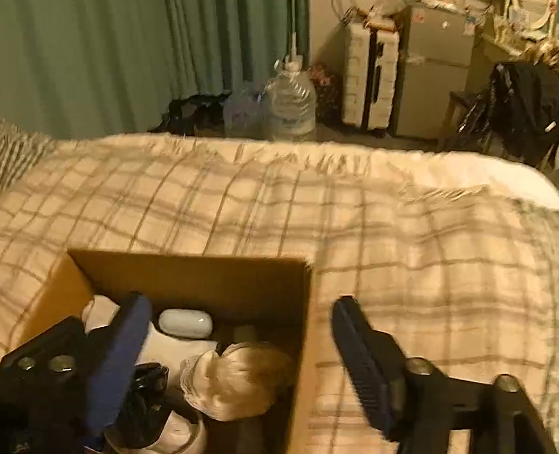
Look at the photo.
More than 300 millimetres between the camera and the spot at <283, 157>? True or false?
true
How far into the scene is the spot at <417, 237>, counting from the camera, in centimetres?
Looks like 35.5 centimetres.
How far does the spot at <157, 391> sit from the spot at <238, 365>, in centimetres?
Around 6.1 centimetres, point to point.
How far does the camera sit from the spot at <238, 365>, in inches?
It's roughly 8.7 inches from the lens.
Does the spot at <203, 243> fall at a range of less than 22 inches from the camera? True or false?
true
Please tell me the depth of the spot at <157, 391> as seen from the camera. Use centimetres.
Its depth is about 20.3 centimetres.
